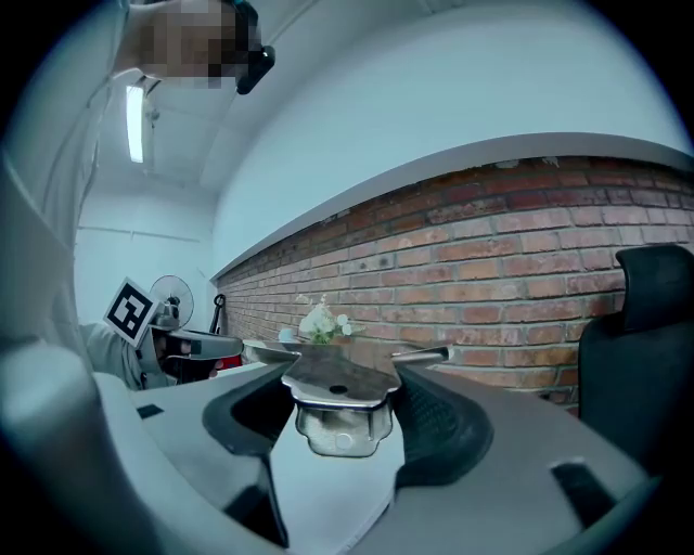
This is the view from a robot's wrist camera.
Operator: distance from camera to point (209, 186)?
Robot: 82.8 inches
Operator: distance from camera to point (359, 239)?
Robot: 24.1 inches
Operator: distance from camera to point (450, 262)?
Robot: 16.3 inches
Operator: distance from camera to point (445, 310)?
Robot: 16.4 inches
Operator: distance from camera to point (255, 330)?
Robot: 47.0 inches
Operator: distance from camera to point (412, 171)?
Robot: 15.3 inches
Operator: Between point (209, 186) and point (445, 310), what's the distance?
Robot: 141.8 inches
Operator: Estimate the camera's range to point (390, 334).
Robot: 20.2 inches
